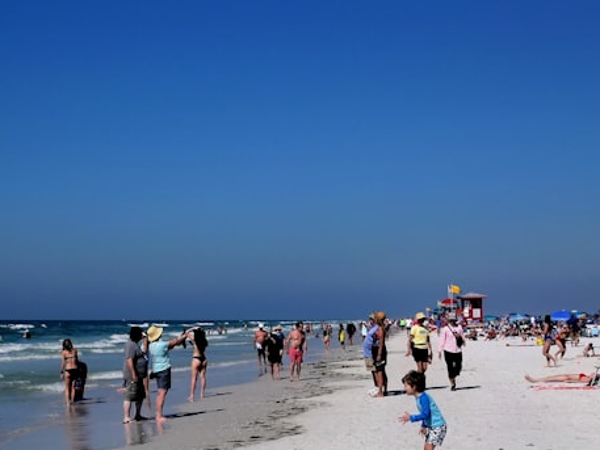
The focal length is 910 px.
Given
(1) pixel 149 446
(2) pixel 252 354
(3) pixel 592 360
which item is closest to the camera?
(1) pixel 149 446

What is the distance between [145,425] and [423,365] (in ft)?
21.4

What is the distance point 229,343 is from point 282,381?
4199cm

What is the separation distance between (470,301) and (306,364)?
37453 mm

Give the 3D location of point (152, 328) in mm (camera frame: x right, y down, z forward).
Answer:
(-2941, 2076, 17912)

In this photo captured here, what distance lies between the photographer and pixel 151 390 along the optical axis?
82.6 ft

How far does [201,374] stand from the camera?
77.4ft

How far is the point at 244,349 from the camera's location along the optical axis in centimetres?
5701

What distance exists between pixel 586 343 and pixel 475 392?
92.9ft

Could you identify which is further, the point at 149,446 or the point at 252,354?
the point at 252,354

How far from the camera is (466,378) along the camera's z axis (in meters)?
24.7

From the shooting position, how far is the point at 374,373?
64.9ft

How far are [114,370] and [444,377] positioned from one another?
542 inches

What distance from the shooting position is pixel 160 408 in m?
16.3

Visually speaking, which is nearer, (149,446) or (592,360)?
(149,446)

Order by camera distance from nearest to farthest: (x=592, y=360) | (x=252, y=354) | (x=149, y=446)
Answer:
(x=149, y=446), (x=592, y=360), (x=252, y=354)

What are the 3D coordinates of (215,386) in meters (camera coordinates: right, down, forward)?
(-2.49, 4.76, 26.56)

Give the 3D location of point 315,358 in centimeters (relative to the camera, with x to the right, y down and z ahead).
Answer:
(72, 655, 4454)

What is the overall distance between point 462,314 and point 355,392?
53.0 meters

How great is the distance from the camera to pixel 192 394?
21963mm

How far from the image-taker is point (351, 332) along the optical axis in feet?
207

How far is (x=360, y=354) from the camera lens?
4657cm
